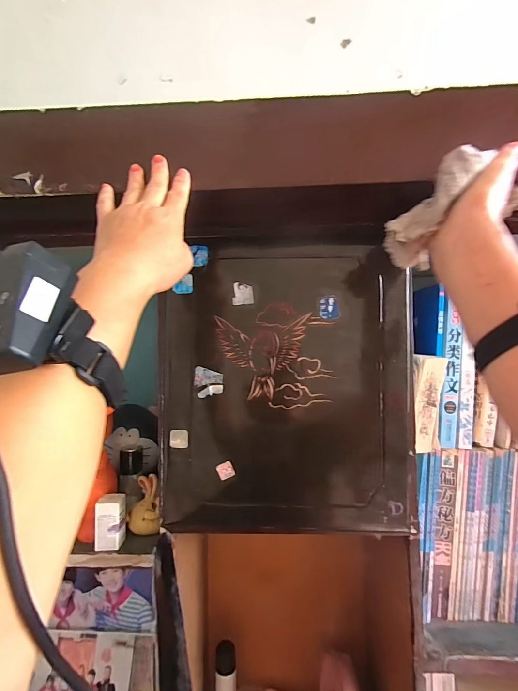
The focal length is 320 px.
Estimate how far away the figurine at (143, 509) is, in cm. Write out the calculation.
Endpoints: (144, 475), (143, 536)
Physical size: about 9.4 cm
Size in the image = sqrt((144 - 143)^2 + (536 - 475)^2) = 61 px
Distance = focal length * physical size / size in the image = 320 * 9.4 / 61 = 49.3 cm
